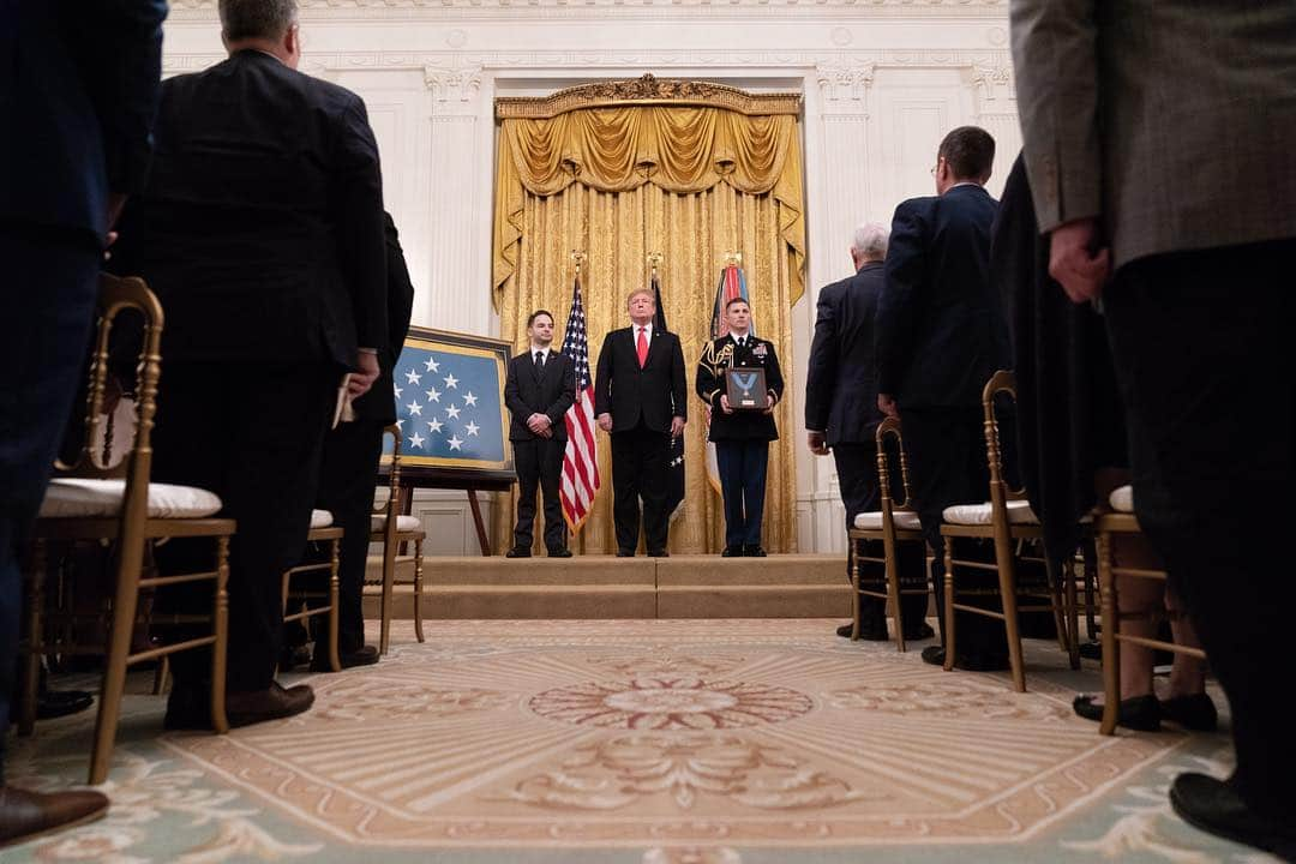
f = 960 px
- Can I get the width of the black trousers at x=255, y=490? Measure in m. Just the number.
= 0.40
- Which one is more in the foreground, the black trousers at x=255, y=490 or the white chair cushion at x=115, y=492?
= white chair cushion
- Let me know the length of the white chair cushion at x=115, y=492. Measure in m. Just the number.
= 0.37
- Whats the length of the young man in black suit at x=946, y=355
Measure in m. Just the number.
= 1.77
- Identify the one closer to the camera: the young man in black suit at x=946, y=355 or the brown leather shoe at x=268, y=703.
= brown leather shoe
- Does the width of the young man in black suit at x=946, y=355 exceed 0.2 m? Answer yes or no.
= Yes
